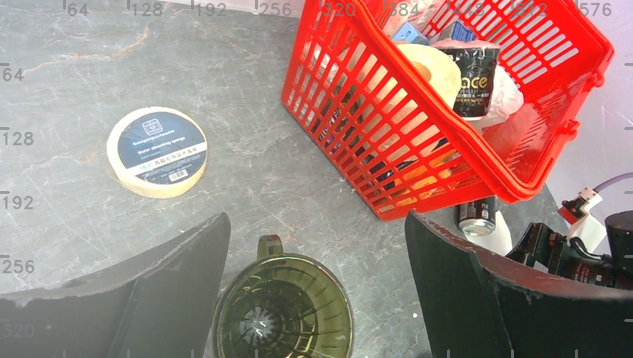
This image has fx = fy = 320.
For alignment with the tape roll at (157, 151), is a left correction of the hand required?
yep

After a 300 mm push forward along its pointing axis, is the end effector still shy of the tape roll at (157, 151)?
nope

